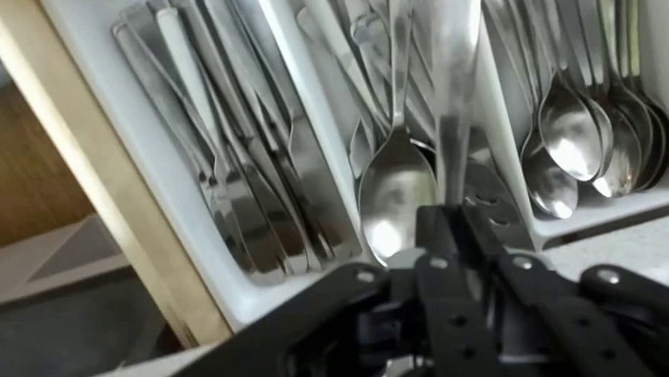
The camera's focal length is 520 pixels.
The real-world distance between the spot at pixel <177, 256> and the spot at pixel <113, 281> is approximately 44.3 centimeters.
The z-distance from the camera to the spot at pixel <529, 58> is 33.7 centimeters.
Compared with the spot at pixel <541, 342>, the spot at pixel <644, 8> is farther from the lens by 22.0 centimeters.
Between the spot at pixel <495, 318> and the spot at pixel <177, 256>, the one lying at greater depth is the spot at pixel <177, 256>.
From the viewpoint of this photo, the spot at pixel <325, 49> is 35.2 centimeters away.
